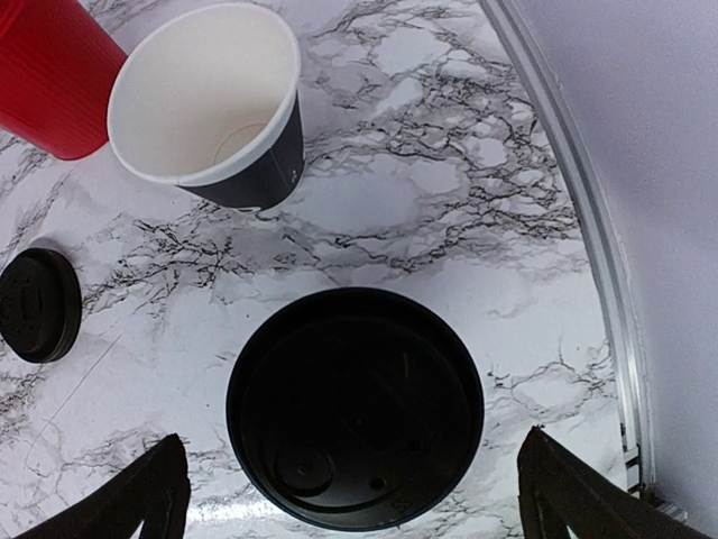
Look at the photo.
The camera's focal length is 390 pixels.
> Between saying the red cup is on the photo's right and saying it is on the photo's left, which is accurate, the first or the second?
The second.
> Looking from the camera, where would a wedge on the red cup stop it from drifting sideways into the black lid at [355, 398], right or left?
Right.
